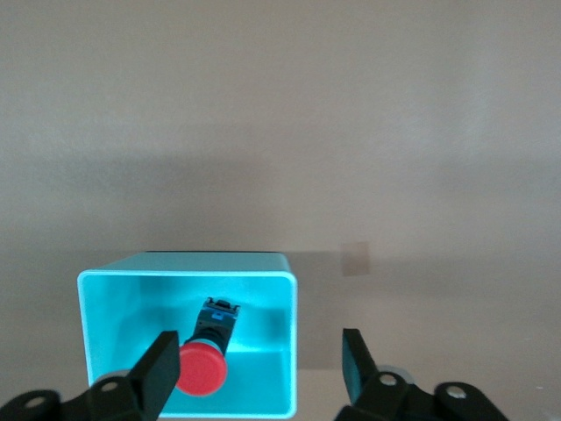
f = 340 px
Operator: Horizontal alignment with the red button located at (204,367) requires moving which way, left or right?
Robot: left
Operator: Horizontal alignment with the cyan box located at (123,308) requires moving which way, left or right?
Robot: left
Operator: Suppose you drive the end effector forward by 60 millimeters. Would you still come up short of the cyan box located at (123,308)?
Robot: yes
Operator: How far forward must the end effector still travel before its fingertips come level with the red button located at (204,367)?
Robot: 0.046 meters
